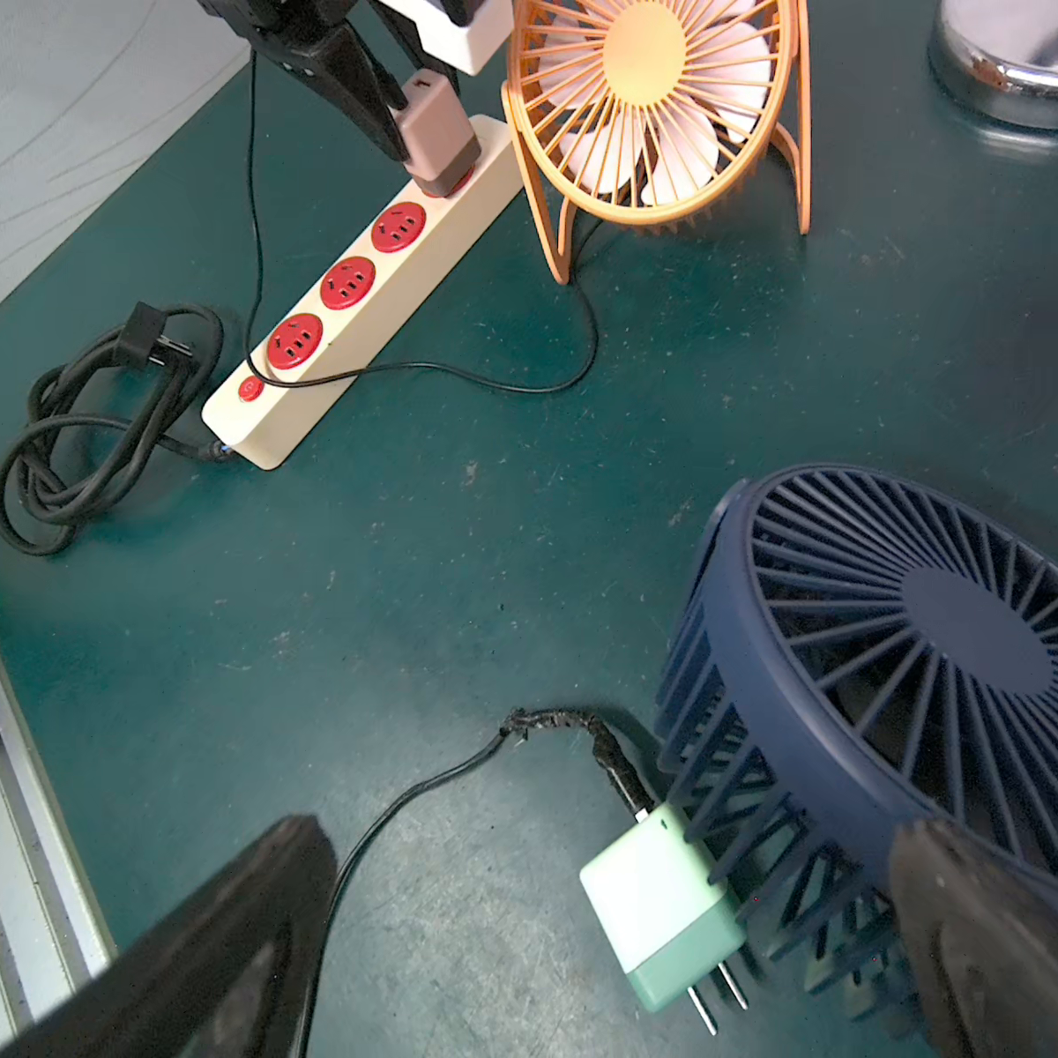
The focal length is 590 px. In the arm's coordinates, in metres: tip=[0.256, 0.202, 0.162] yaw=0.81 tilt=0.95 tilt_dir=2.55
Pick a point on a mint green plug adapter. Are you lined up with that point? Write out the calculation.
Mint green plug adapter: at (660, 905)
Spot straight below the gripper: (686, 848)
Gap right in the image: about -0.010 m
Gap up in the image: about -0.016 m
Image right, in the arm's axes = (cos(yaw), sin(yaw)) = (cos(0.81), sin(0.81)) = (0.689, 0.724)
Image up, in the arm's axes = (-sin(yaw), cos(yaw)) = (-0.724, 0.689)
Move = gap right * image right + gap up * image up = -0.010 * (0.689, 0.724) + (-0.016) * (-0.724, 0.689) = (0.005, -0.018) m
Goal = tip + move = (0.256, 0.202) + (0.005, -0.018) = (0.261, 0.184) m
Distance to move = sqrt(0.005^2 + (-0.018)^2) = 0.019 m
Lined up (within 0.02 m)? 0.019 < 0.02, so yes
